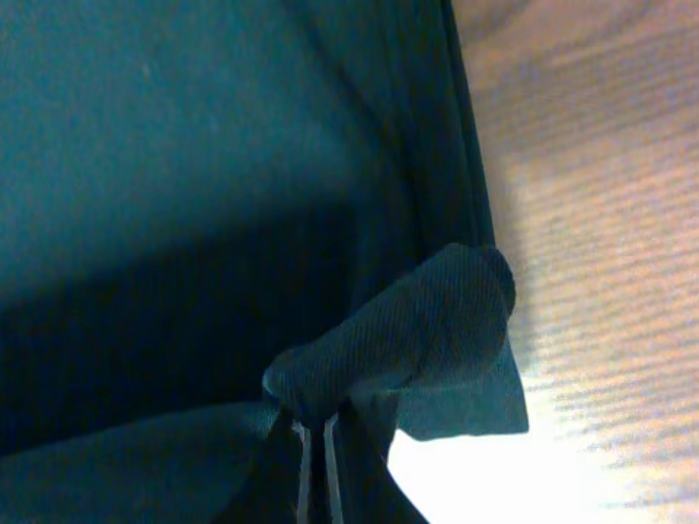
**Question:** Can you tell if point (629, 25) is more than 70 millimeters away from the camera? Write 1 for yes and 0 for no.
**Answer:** 1

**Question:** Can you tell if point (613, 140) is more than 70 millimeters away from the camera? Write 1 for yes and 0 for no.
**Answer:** 1

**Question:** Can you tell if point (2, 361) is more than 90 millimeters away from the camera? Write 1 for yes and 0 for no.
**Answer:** 1

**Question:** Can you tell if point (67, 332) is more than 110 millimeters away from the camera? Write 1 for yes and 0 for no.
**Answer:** 1

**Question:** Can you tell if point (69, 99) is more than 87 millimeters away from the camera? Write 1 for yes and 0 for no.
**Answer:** 1

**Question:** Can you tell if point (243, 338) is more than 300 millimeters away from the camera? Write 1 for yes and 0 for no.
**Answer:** 0

